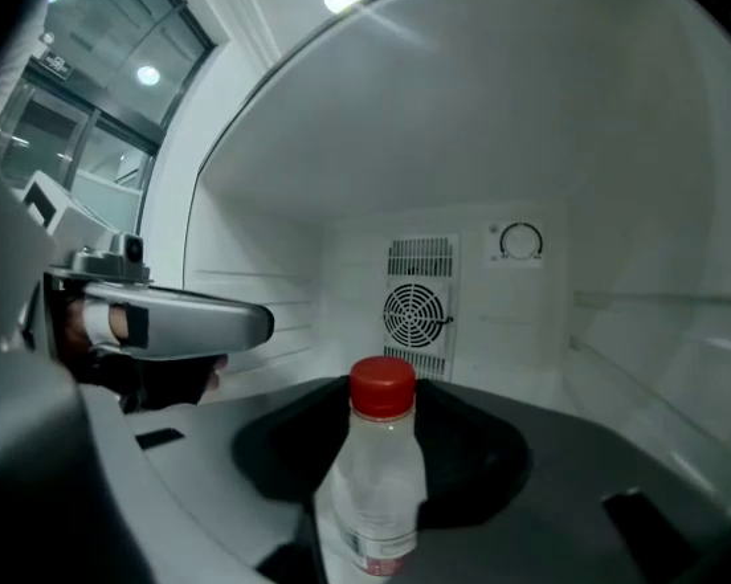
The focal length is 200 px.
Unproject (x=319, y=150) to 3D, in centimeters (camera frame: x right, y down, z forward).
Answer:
(-3.8, -10.9, 13.3)

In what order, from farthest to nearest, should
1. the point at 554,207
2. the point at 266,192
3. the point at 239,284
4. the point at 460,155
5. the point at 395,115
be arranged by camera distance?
the point at 239,284 > the point at 266,192 > the point at 554,207 > the point at 460,155 > the point at 395,115

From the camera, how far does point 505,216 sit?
17.6cm

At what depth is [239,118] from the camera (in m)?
0.099

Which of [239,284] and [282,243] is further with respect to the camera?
[282,243]

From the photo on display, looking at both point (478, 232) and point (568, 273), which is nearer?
point (568, 273)

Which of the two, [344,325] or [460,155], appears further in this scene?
[344,325]

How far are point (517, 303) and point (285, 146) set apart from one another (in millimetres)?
258

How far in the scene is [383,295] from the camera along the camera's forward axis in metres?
0.273

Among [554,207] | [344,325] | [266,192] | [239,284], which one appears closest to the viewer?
[554,207]

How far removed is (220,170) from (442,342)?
11.96 inches

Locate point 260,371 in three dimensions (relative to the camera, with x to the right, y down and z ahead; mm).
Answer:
(-154, 116, 268)

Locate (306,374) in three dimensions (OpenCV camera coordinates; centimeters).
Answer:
(-10.5, 14.5, 33.8)

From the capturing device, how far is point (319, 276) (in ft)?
1.119

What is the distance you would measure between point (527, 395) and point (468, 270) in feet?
0.510

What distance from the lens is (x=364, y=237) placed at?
290 millimetres

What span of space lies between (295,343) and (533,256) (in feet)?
1.133

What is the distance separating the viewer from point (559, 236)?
0.142 meters

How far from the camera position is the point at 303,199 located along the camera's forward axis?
0.222 m

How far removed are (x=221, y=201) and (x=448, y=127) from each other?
0.250 metres

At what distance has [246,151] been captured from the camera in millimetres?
134

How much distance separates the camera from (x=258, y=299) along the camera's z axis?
26.1 cm

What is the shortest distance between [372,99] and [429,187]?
0.366ft
